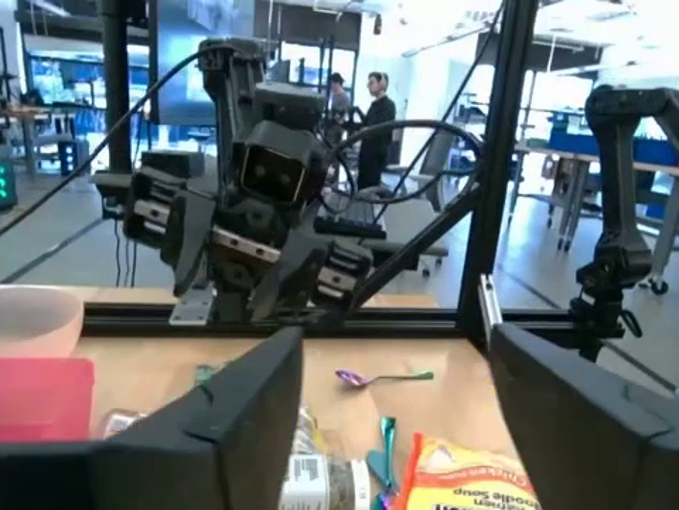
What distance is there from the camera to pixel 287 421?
0.090m

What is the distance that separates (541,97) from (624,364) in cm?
332.9

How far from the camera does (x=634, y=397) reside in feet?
0.220

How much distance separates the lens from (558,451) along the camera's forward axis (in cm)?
7.7

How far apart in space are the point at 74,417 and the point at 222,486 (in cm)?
41.6

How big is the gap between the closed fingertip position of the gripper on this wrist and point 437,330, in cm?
61.4

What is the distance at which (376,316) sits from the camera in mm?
720

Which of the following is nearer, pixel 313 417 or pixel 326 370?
pixel 313 417

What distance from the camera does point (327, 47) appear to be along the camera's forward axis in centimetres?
462.3

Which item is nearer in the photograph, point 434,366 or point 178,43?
point 434,366

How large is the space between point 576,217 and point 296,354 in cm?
473.6

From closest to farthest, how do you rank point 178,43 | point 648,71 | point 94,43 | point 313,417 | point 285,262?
point 285,262 < point 313,417 < point 178,43 < point 648,71 < point 94,43

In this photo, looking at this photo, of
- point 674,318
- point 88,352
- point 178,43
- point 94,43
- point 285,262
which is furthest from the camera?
point 94,43

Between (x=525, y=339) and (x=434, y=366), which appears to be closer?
(x=525, y=339)

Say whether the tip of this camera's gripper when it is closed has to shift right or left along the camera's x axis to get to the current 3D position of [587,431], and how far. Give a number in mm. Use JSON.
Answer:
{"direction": "right", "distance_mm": 25}

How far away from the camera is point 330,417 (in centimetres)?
49.6

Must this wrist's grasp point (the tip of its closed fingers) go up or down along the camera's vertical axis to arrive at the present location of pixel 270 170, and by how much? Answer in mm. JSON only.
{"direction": "up", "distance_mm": 81}

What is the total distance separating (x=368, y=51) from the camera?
4.694m

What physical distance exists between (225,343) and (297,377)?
557 mm

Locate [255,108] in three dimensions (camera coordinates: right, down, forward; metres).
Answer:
(-0.069, -0.120, 0.378)

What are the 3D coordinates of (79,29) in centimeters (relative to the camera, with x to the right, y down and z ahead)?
(-279.0, -242.5, 496.8)

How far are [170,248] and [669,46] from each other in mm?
5760

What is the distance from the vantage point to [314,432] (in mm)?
430

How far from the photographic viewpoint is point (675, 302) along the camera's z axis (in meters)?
3.409

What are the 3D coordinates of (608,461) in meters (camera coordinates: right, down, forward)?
(0.039, 0.030, 0.064)

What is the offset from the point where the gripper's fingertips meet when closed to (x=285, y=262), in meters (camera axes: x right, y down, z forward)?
(-0.049, -0.015, 0.201)

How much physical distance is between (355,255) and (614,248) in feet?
1.808
